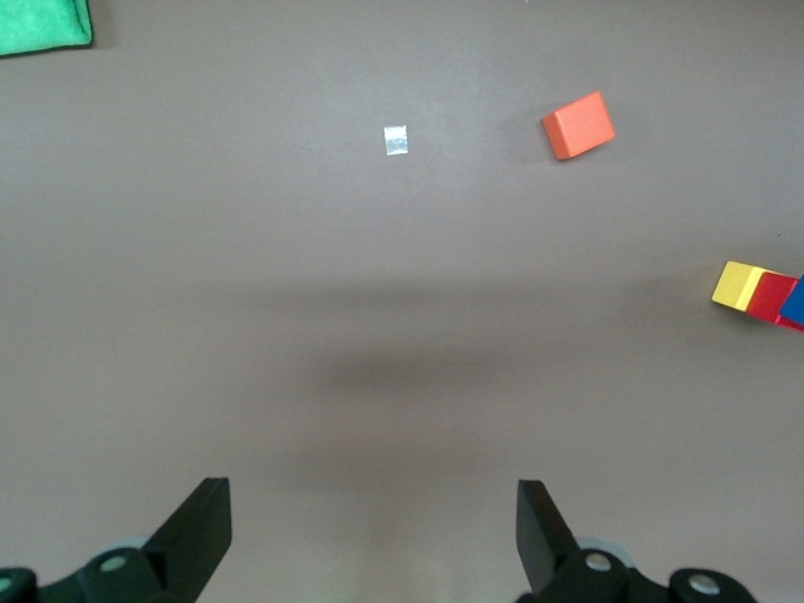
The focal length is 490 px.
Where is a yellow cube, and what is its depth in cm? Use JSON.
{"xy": [738, 282], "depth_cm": 54.1}
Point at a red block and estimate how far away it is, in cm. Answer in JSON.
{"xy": [774, 288], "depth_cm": 49.6}
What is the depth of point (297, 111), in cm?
52.6
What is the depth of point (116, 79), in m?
0.52
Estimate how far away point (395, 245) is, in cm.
56.3
